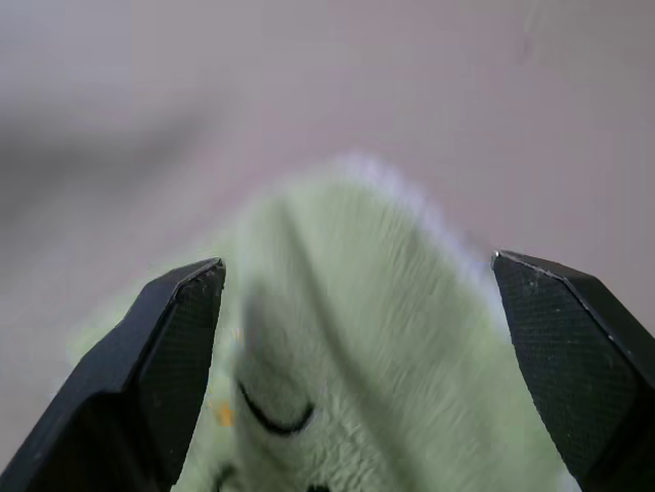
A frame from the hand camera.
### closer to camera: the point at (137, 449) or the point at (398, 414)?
the point at (137, 449)

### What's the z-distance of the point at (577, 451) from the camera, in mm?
69 mm

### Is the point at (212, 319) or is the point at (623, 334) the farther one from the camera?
the point at (212, 319)

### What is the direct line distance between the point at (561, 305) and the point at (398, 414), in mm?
44 mm

